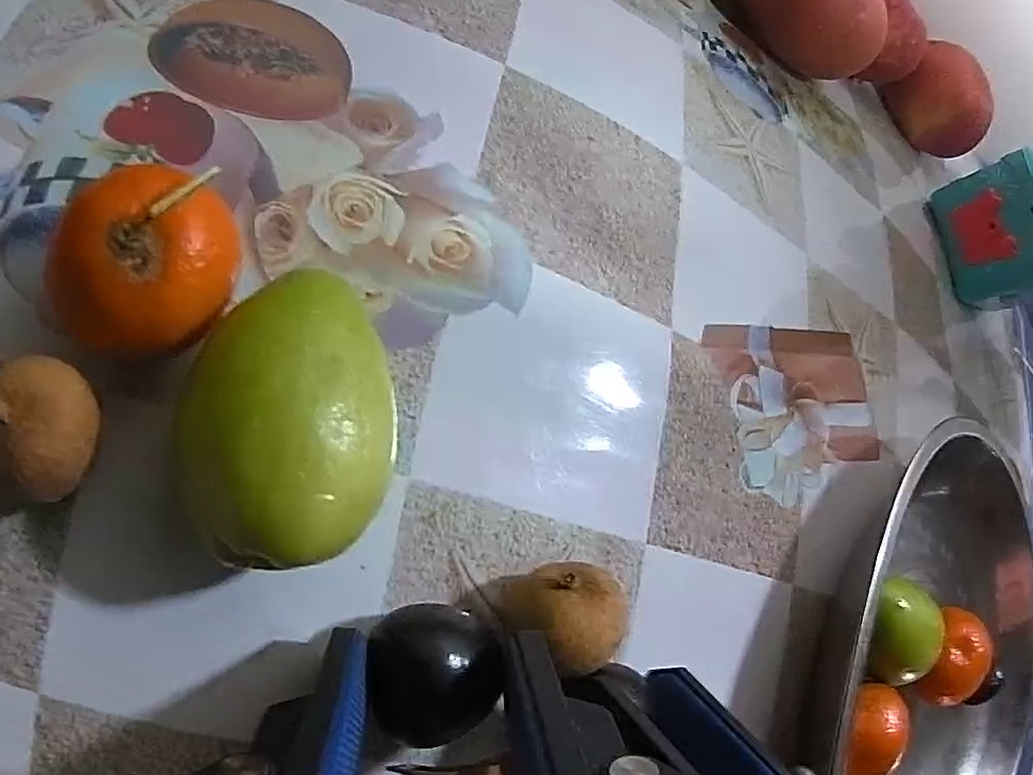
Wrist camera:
Before I do anything, I need to know how wide the green mango at (288,421) is.
38 millimeters.
What's the camera depth reading for the small dark plum at (435,676)?
117 millimeters.
Determine the distance from the green mango at (288,421) to the brown longan at (573,612).
70 millimeters.
If you measured from the camera, would the green mango at (288,421) or the brown longan at (573,612) be closer?
The green mango.
